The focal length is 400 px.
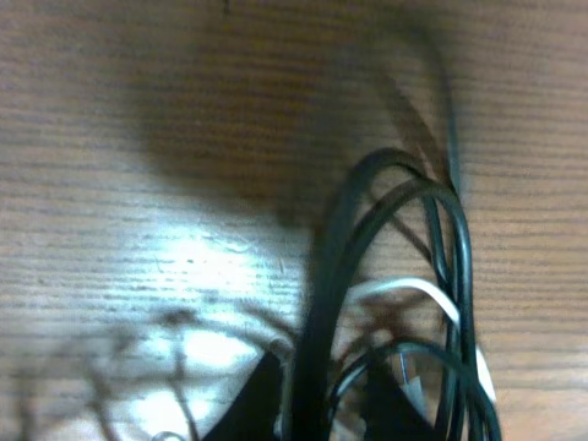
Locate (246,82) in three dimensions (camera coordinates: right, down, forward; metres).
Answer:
(-0.013, -0.038, 0.112)

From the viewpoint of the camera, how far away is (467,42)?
11.3 cm

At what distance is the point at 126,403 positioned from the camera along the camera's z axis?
144mm

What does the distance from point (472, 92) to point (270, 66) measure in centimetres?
6.2

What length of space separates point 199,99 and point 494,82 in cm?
8.8

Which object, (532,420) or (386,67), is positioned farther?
(532,420)

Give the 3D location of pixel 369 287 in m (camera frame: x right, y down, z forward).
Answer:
(0.026, 0.023, 0.136)

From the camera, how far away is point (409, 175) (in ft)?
0.411

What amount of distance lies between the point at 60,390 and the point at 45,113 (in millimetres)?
92

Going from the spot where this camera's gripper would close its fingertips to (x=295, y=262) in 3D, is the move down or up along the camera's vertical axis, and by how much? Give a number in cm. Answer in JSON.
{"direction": "up", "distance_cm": 2.0}

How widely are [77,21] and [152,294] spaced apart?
0.079 m

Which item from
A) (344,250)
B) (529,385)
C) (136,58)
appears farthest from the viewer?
(529,385)

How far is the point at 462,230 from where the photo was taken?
5.06 inches

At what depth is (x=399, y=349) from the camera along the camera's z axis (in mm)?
142

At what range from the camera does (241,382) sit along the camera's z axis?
0.478ft

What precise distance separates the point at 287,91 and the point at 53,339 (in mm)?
109

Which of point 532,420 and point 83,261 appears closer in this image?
point 83,261

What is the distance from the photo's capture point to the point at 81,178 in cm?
11.6

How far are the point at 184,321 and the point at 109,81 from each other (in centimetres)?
7.6

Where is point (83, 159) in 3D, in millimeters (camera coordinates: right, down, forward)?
(-59, -17, 114)

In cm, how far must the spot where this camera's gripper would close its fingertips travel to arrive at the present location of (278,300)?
4.2

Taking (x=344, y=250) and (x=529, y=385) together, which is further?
(x=529, y=385)

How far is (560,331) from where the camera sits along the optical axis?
0.153m

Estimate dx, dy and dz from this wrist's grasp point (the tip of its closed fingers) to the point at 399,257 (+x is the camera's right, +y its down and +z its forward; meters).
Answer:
(0.031, -0.021, 0.038)

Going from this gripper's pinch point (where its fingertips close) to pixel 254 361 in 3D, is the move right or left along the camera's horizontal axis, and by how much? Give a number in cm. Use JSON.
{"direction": "left", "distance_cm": 1.9}

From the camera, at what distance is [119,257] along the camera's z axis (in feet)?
0.411

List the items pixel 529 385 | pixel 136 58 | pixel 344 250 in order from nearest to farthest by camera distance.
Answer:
pixel 136 58 → pixel 344 250 → pixel 529 385
